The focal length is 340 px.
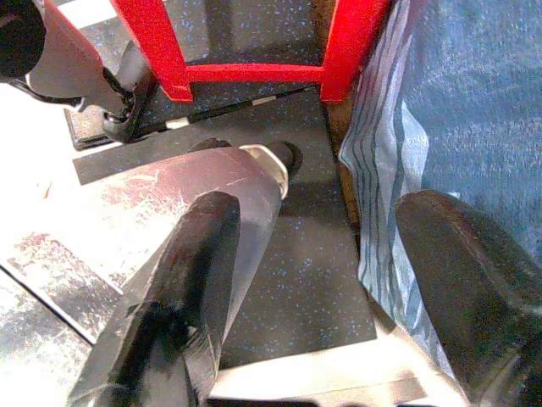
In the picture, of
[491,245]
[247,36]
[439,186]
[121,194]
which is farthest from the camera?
[247,36]

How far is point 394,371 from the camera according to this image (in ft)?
2.201

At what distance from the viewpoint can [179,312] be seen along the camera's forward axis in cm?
6.0

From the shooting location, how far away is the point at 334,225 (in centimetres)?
63.0

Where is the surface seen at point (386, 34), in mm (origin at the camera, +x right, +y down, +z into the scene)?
(128, -182, 381)

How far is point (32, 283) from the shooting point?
0.253 ft

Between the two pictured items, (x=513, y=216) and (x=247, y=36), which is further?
(x=247, y=36)

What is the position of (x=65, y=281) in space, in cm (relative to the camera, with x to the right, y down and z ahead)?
(-4.9, 2.0, 8.1)

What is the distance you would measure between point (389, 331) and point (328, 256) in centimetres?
19.6

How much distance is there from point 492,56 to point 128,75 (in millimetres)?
561

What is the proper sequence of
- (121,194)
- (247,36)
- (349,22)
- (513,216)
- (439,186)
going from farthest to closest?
(247,36), (349,22), (439,186), (513,216), (121,194)

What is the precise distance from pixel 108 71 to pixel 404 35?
0.404 metres

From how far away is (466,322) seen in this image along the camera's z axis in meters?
0.070

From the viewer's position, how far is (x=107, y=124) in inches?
23.47

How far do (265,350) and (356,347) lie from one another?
180mm

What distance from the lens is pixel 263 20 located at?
59.9 centimetres

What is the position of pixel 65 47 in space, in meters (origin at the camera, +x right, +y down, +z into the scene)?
(-0.223, -0.163, 0.371)

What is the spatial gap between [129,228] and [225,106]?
0.557 m

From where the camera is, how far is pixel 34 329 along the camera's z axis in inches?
2.84

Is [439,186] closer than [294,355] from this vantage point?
Yes

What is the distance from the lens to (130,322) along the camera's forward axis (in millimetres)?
61

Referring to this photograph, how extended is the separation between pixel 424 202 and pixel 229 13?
618mm

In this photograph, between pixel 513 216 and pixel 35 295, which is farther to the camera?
pixel 513 216
